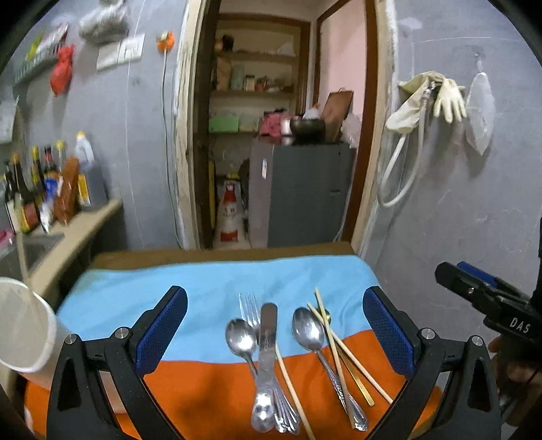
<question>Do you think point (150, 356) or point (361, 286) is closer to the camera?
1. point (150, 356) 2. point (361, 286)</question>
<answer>1. point (150, 356)</answer>
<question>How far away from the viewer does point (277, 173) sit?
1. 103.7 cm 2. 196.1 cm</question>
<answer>1. 103.7 cm</answer>
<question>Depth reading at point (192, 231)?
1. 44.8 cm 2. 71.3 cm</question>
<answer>2. 71.3 cm</answer>
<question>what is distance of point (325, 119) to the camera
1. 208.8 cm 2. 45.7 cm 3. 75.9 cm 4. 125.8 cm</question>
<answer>4. 125.8 cm</answer>
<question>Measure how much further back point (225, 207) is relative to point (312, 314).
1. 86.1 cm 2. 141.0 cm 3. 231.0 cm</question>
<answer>2. 141.0 cm</answer>
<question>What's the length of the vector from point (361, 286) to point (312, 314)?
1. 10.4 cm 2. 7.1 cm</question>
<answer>1. 10.4 cm</answer>
